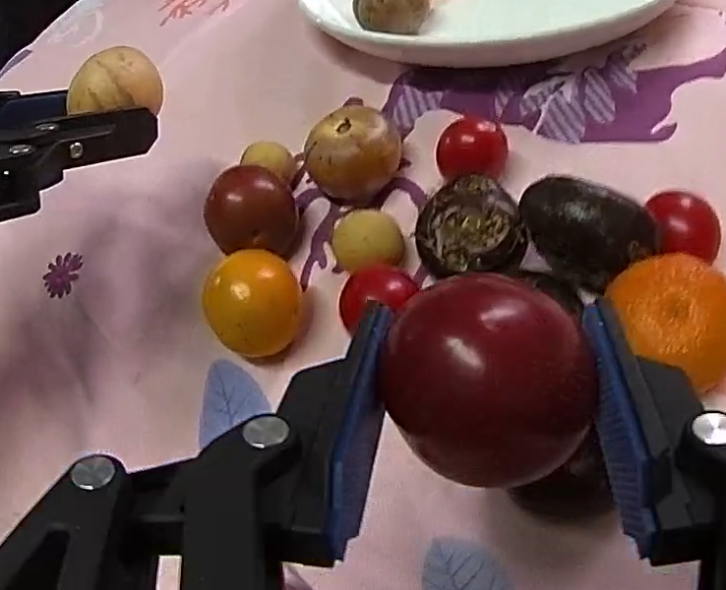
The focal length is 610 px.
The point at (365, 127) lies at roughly 24.2cm from the camera.
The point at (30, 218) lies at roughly 32.4cm from the camera.
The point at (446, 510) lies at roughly 17.7cm from the camera.
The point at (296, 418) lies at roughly 9.2cm from the camera.
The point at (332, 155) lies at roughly 24.0cm from the camera.
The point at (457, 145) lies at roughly 22.8cm from the camera.
